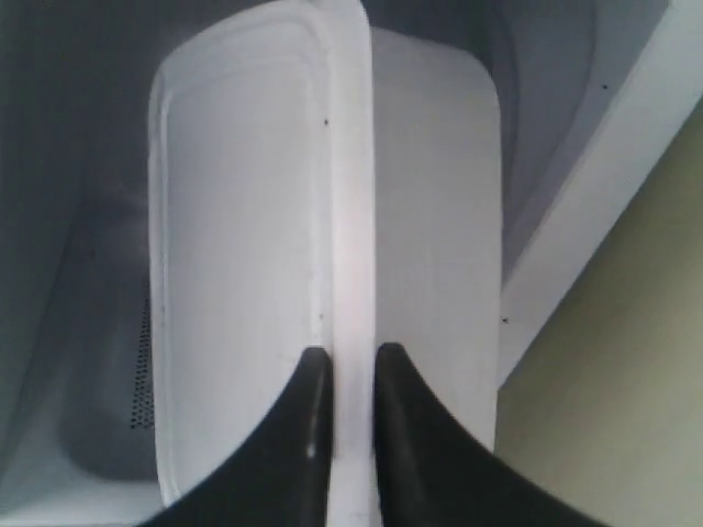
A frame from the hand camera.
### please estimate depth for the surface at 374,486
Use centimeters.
11.2cm

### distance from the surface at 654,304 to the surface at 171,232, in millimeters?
182mm

